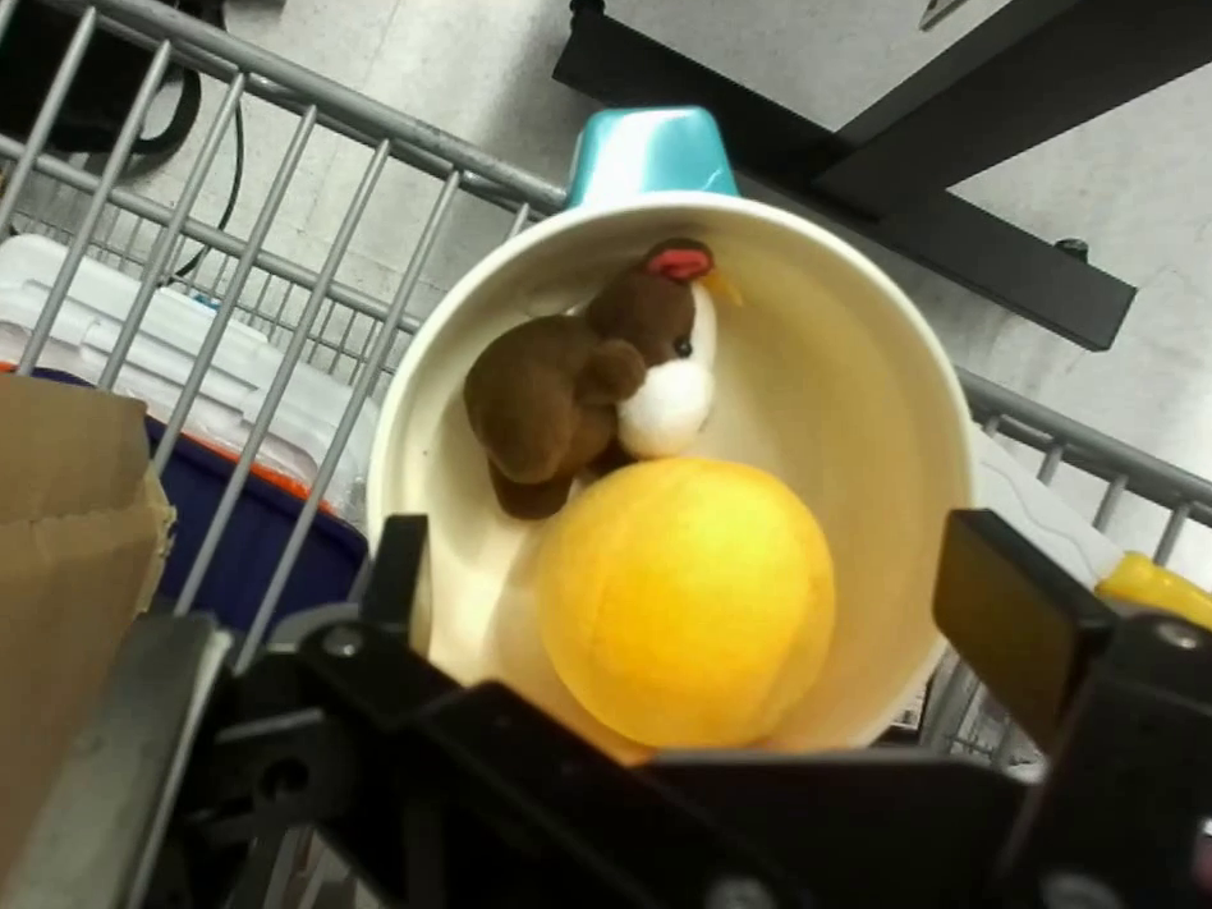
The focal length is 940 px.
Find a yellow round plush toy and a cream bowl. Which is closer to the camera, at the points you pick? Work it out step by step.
Yellow round plush toy: at (689, 616), depth ≈ 18.4 cm
Cream bowl: at (853, 359), depth ≈ 20.4 cm
Depths: 18.4 < 20.4
Closer to the camera: yellow round plush toy
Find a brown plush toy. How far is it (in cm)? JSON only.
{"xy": [533, 396], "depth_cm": 19.8}
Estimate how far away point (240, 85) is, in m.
0.240
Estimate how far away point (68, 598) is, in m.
0.200
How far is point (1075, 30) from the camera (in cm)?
52.7
